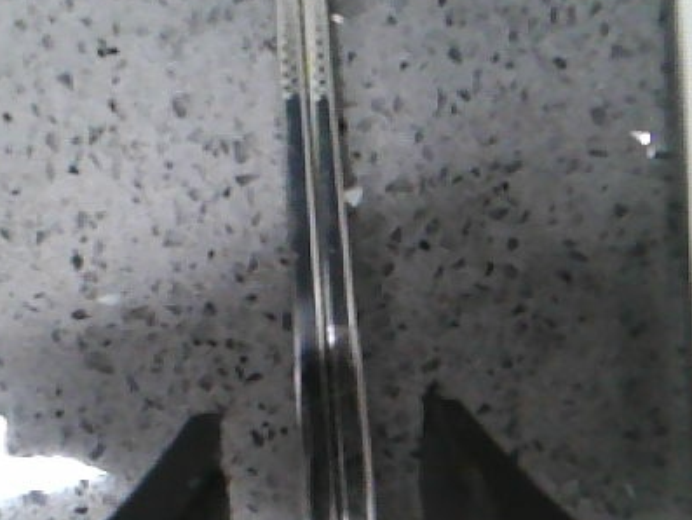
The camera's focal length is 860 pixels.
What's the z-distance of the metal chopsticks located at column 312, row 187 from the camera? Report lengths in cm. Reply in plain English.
Somewhere near 13.3 cm.

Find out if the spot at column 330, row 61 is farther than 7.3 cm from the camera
Yep.

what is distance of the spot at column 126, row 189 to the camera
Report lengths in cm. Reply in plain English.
The depth is 13.3 cm.

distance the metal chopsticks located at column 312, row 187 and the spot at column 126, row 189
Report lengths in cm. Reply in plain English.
Just about 2.9 cm.

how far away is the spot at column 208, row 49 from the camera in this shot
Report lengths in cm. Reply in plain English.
Maybe 13.1 cm.

